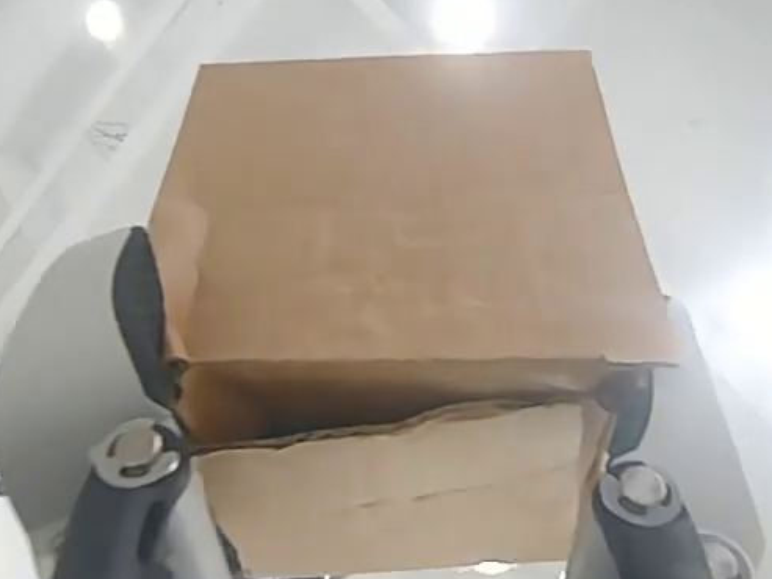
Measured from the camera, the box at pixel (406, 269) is 0.11 meters away.
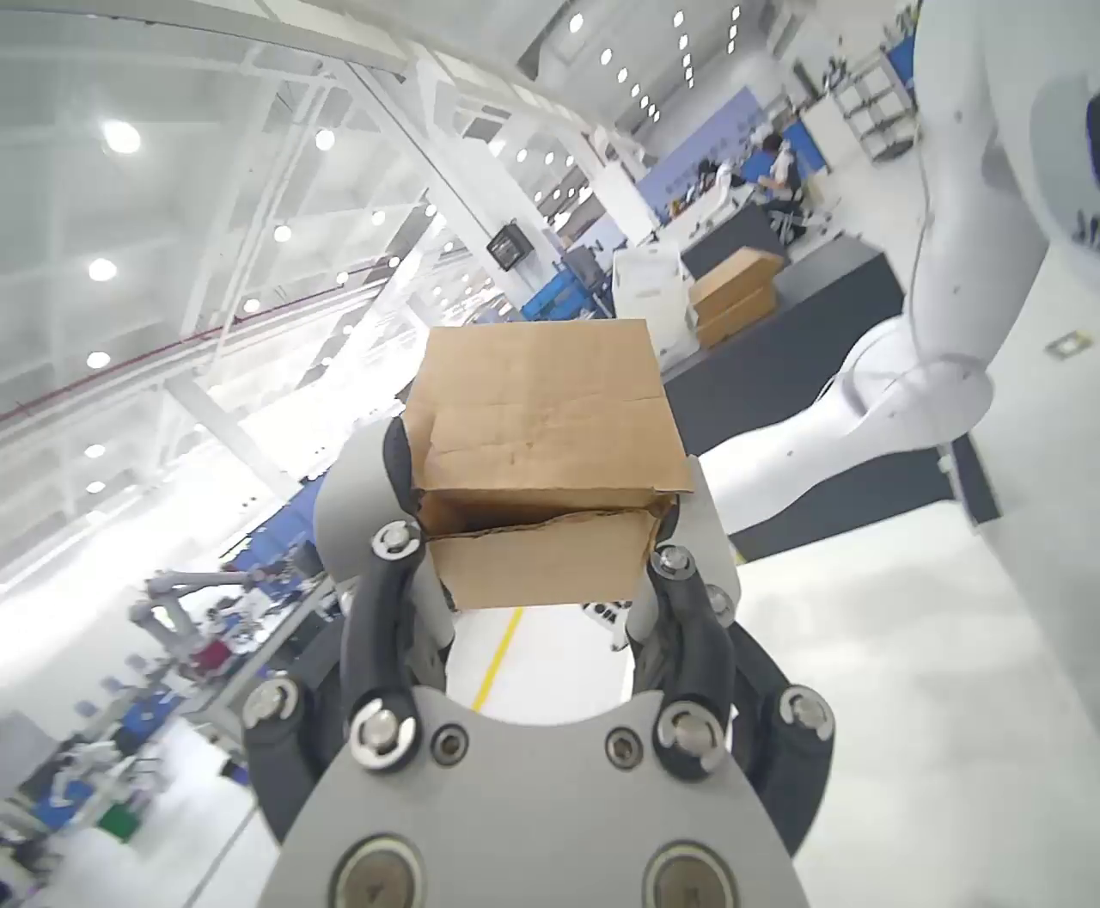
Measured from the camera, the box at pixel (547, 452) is 0.11 meters away.
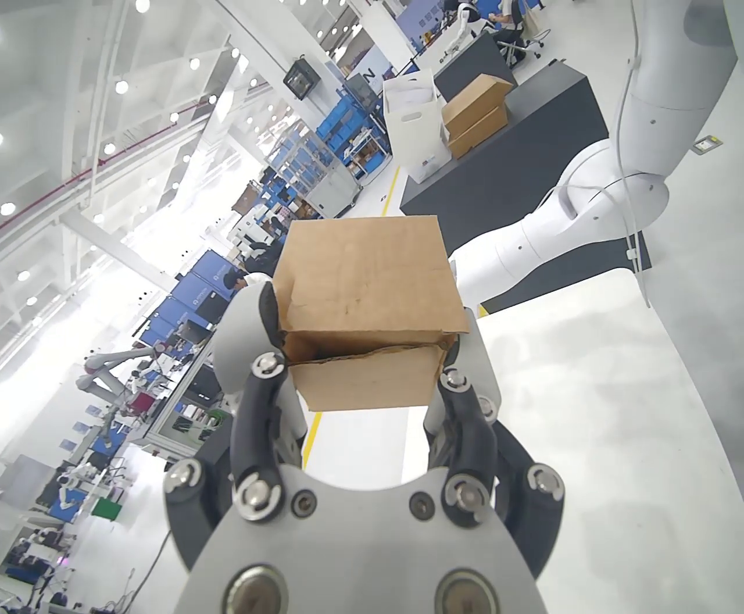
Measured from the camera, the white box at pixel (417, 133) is 1.07 meters away.
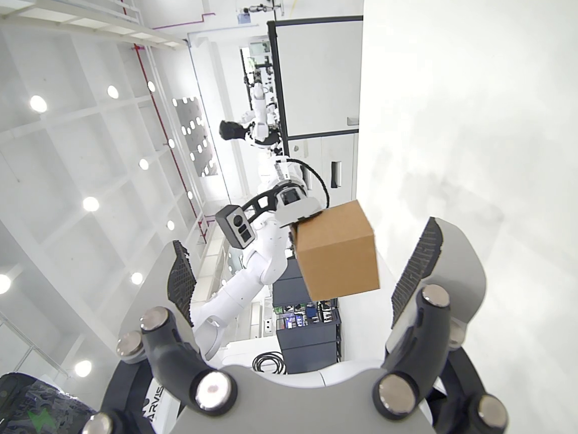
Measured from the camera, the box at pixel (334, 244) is 0.24 meters away.
